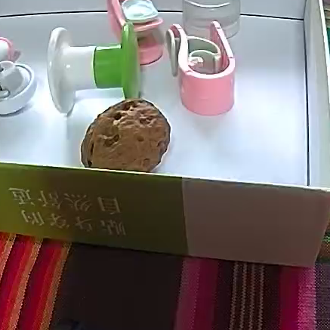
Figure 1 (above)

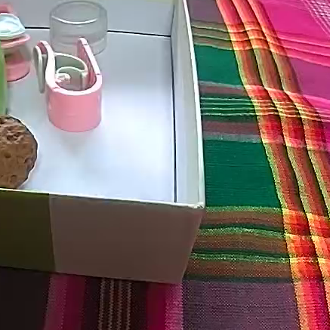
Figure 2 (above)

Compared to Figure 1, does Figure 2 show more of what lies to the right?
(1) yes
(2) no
1
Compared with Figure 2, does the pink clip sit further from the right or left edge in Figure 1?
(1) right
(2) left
2
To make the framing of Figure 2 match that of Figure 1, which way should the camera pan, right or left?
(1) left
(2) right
1
